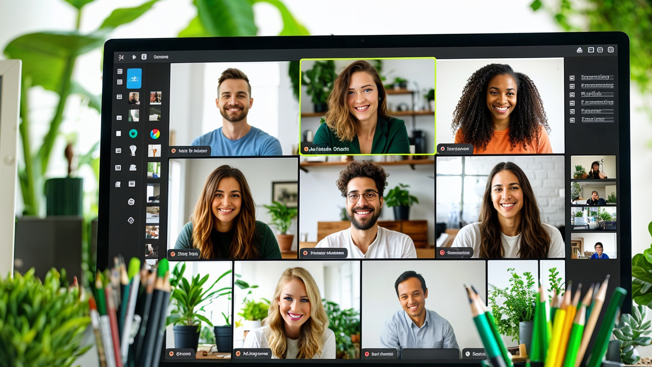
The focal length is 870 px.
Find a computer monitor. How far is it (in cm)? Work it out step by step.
Location: (363, 210)
Edges: (101, 251), (628, 170)
Apparent size = sqrt((628 - 101)^2 + (251 - 170)^2) = 533 px
Real size: about 56.1 cm
Distance = focal length * real size / apparent size = 870 * 56.1 / 533 = 91.6 cm
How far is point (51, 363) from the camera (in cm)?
77.0
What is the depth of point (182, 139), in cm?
93.0
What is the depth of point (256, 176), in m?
0.915
